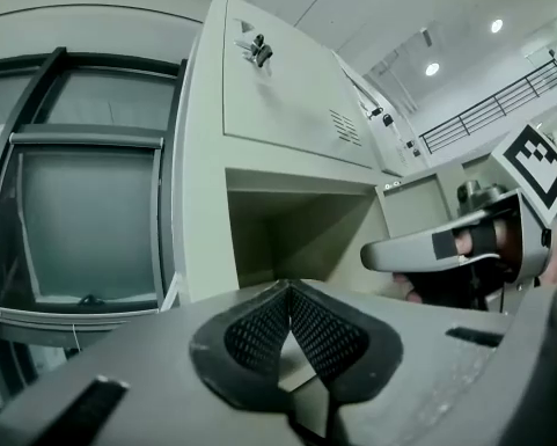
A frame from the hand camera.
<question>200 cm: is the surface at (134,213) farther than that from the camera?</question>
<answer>no</answer>
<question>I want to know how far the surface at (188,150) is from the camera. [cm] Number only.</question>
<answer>10.8</answer>
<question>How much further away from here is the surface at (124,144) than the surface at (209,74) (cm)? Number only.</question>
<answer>49.2</answer>
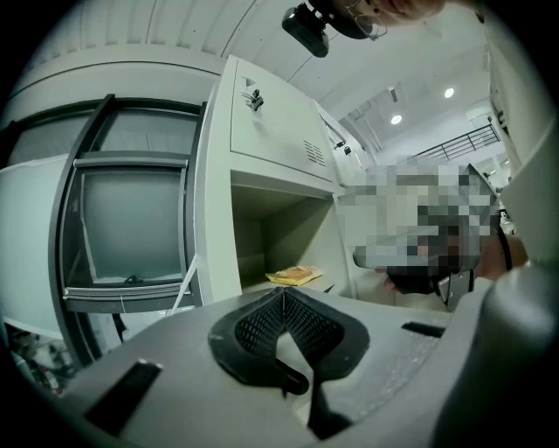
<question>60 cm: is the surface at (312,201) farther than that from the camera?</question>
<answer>no</answer>
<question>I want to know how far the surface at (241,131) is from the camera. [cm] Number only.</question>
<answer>18.0</answer>
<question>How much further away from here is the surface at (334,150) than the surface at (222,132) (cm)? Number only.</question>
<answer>21.0</answer>
